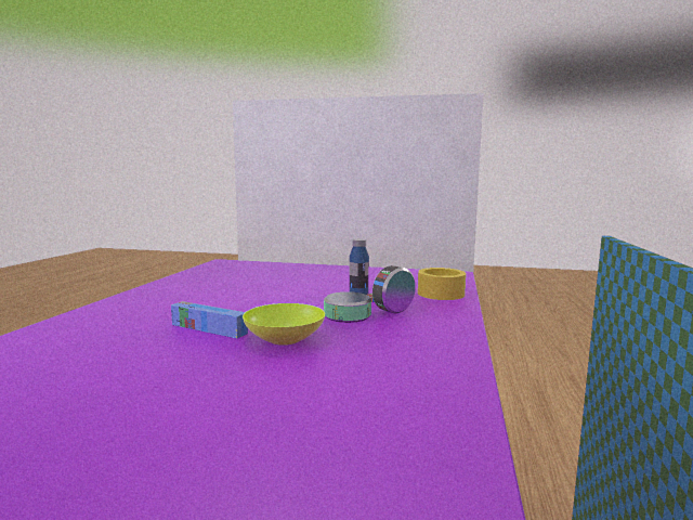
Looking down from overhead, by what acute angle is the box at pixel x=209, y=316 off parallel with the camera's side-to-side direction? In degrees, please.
27°

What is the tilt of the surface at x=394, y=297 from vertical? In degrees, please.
0°

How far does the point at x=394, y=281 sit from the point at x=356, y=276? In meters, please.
0.158 meters

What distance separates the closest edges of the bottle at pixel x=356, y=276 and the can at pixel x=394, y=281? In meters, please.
0.108 meters

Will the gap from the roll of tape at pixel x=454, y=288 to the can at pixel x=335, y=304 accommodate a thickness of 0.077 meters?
yes

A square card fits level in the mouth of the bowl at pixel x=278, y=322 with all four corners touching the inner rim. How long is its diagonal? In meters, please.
0.121 meters

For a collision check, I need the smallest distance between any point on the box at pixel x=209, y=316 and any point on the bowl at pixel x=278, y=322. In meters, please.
0.005 meters

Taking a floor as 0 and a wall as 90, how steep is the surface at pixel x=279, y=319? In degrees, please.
44°

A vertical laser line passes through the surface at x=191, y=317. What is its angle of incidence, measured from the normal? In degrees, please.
90°

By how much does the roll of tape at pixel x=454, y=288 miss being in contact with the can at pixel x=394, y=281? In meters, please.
0.081 meters

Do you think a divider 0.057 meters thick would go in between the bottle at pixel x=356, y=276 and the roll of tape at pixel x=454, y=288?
yes

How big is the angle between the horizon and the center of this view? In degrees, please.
10°

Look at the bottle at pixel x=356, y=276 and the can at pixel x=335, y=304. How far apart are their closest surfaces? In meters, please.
0.106 meters

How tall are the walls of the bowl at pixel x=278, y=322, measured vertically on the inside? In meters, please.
0.033 meters

